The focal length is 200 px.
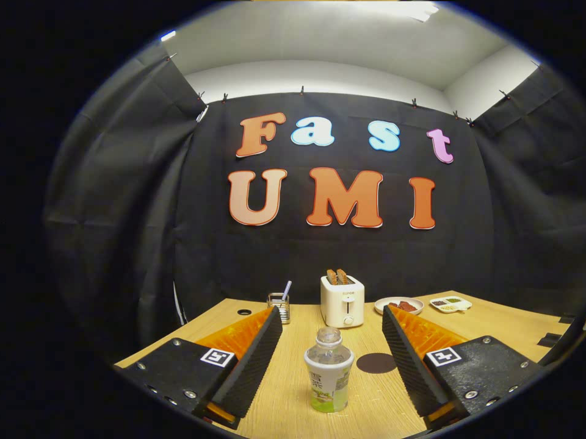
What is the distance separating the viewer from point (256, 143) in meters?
0.99

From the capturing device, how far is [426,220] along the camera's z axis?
2.643 feet

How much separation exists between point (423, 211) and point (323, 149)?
0.61m

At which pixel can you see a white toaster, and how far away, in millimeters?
(342,300), 486 millimeters

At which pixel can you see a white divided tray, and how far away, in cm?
(450,303), 49.0 cm

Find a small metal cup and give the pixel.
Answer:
(278, 307)

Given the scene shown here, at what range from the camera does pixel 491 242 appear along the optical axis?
722 millimetres

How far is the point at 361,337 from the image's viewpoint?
39.2cm

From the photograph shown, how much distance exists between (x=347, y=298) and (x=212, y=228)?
72.3cm

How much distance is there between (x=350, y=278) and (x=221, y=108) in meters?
1.39

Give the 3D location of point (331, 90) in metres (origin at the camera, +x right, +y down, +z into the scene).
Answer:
(0.239, -1.218, 1.291)

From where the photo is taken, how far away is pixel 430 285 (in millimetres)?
747

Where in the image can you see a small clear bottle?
(329, 372)

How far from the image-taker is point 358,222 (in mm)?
826

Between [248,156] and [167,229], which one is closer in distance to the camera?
[167,229]

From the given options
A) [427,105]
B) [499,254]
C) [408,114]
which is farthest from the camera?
[427,105]

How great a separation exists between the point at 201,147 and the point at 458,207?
149.9cm

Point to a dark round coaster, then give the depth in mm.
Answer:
(376,363), 267 mm

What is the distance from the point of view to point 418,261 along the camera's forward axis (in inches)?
30.49

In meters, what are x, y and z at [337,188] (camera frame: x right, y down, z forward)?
(0.195, -0.159, 0.863)

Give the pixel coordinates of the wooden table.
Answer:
[487, 327]

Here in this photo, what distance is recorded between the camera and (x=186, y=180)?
37.78 inches

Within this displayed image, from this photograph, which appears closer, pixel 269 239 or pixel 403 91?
pixel 269 239
